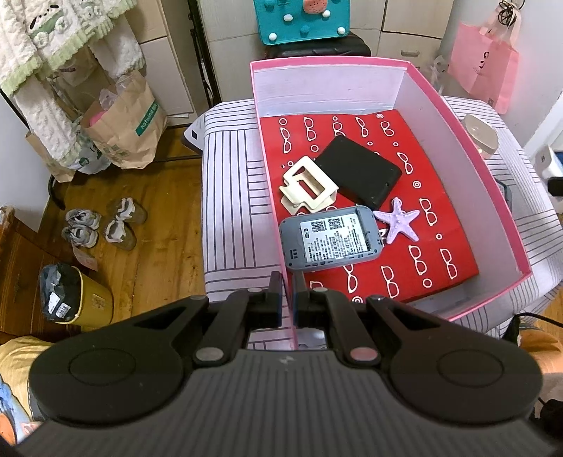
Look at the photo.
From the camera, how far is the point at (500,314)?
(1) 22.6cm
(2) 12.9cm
(1) 22.6cm
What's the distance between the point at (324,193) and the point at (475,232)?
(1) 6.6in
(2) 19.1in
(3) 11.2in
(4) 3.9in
(1) 6.6in
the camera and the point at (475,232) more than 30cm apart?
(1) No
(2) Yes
(1) No
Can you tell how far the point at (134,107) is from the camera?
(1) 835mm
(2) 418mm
(1) 835mm
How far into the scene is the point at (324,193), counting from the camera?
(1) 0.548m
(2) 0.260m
(2) 0.260m
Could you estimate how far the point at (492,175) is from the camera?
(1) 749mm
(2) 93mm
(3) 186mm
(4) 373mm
(3) 186mm
